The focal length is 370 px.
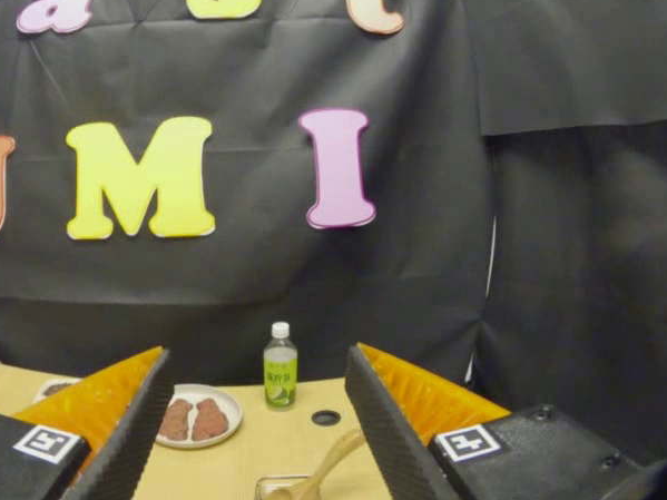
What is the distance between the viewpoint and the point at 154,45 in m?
0.66

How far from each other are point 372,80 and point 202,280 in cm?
69.9

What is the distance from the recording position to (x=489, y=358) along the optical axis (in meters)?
0.95

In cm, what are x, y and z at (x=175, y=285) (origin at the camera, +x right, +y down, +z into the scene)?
(-35.6, 10.0, 76.1)

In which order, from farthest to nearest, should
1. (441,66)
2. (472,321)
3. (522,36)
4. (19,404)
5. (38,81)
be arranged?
(472,321), (441,66), (522,36), (38,81), (19,404)

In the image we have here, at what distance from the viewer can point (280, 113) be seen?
777 millimetres

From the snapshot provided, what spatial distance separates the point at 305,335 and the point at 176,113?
0.69 meters

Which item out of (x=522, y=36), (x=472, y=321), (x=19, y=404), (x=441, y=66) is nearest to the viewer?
(x=19, y=404)

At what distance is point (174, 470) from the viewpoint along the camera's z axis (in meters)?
0.43

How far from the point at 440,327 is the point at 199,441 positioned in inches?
27.85

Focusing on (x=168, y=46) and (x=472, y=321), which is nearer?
(x=168, y=46)

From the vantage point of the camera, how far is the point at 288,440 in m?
0.55

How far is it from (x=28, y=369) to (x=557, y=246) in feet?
4.55

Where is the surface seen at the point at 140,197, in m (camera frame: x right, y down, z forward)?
(-0.430, -0.129, 0.714)

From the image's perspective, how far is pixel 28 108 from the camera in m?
0.56

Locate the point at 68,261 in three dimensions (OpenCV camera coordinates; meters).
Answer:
(-0.604, 0.046, 0.666)

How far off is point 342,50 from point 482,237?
0.68 m

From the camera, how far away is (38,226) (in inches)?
24.53

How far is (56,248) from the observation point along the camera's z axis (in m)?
0.65

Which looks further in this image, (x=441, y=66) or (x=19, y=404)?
(x=441, y=66)

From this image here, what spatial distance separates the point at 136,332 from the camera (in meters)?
0.74

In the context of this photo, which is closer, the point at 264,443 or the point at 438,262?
the point at 264,443

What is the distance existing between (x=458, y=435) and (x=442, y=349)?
3.258 ft
